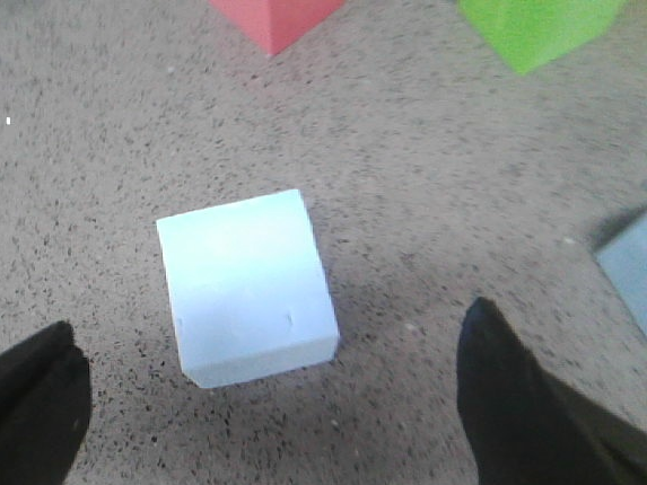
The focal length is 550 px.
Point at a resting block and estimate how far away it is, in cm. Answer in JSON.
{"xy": [252, 307], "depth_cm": 20.6}
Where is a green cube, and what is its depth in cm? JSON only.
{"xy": [530, 33], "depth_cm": 29.3}
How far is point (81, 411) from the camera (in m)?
0.095
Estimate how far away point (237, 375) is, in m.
0.229
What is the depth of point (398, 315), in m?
0.264
